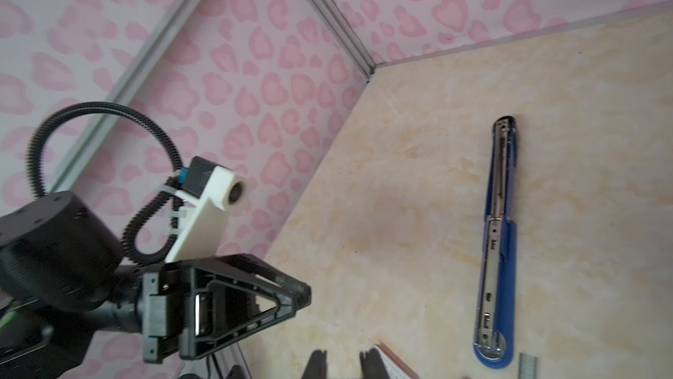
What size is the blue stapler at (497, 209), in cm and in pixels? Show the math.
Real span ≈ 28.6 cm
Endpoints: (492, 367), (501, 117)
Span in the image = √((501 − 492)² + (367 − 117)²) = 250 px
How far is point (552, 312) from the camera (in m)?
0.267
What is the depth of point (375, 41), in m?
0.700
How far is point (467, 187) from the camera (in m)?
0.391
